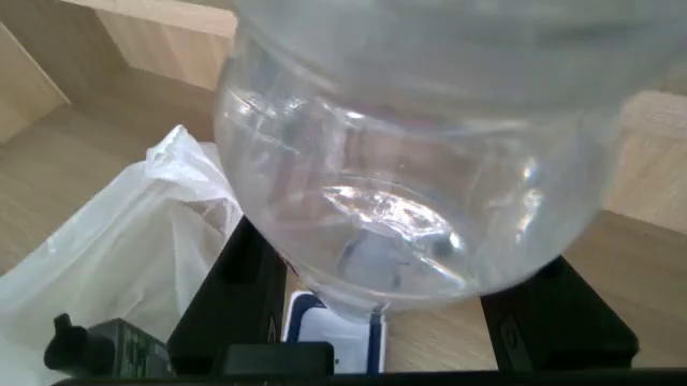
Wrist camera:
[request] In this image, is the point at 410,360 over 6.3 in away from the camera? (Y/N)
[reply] Y
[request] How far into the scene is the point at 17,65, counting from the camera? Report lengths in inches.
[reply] Estimated at 23.3 in.
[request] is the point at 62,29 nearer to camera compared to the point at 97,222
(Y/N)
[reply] N
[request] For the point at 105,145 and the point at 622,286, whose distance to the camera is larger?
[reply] The point at 105,145 is further.
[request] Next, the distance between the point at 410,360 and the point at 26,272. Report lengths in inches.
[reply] About 15.2 in apart.
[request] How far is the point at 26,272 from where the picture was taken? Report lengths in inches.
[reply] Looks like 13.3 in.
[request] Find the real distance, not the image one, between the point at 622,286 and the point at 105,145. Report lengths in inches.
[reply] ~29.9 in
